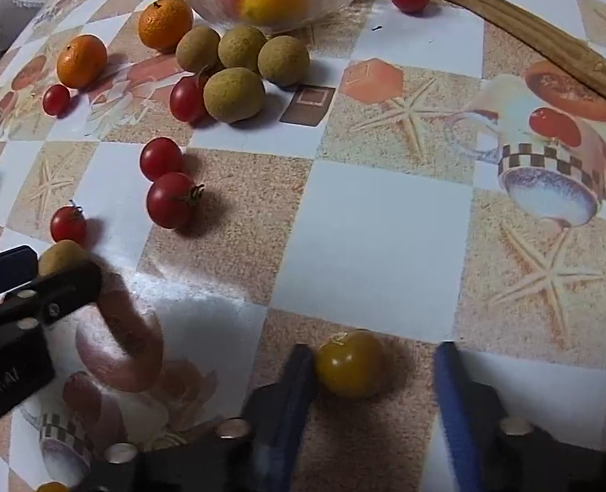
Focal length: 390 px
Q: Hey, which is nearer the camera, the surface at [137, 165] or the surface at [458, 309]?
A: The surface at [458, 309]
Q: Could you check which is nearer to the camera, the surface at [368, 262] or the surface at [126, 264]?
A: The surface at [368, 262]
Q: From the viewpoint of this shot, is the surface at [199, 347] under 80mm away?
A: No
Q: Can you tell how far the surface at [206, 407] is from the camera?
A: 131mm
